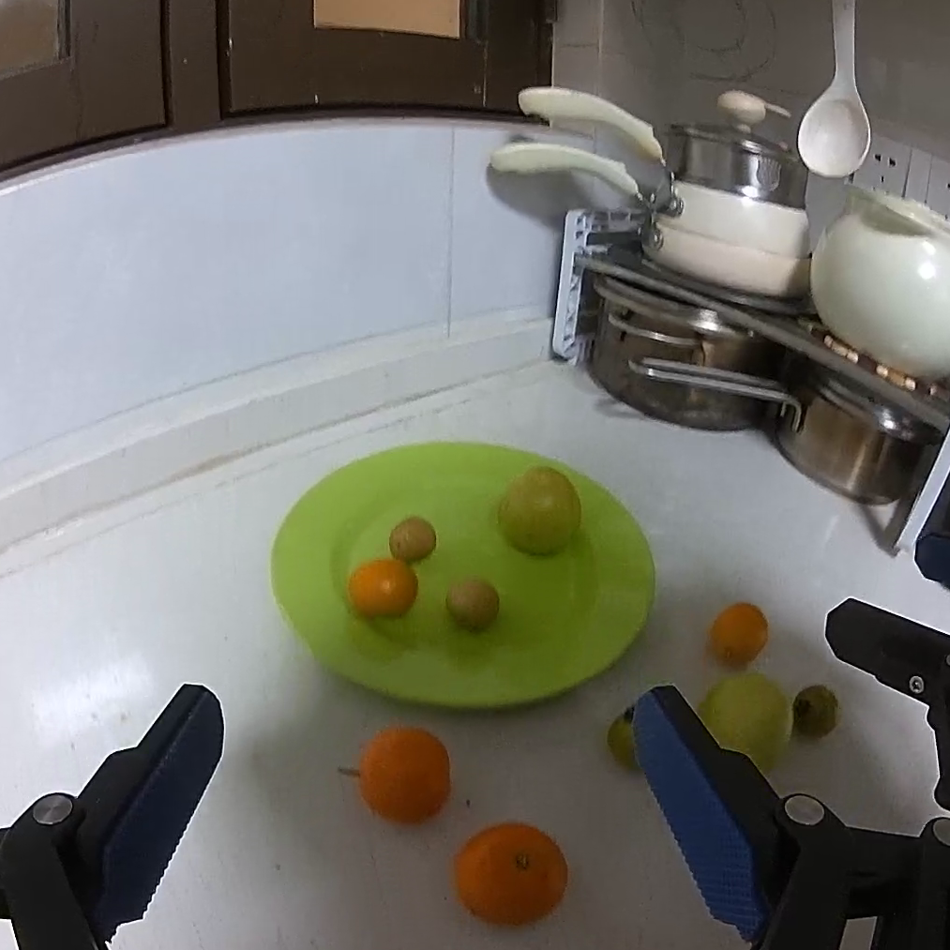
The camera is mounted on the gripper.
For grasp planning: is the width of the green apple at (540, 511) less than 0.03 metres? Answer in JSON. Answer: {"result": false}
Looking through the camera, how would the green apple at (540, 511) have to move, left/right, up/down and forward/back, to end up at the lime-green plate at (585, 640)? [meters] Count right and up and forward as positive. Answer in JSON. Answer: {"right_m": 0.016, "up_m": -0.068, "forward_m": -0.044}
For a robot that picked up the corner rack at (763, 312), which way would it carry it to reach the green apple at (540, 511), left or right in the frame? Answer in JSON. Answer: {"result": "left"}
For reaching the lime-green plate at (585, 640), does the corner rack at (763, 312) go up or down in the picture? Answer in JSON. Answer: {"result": "down"}
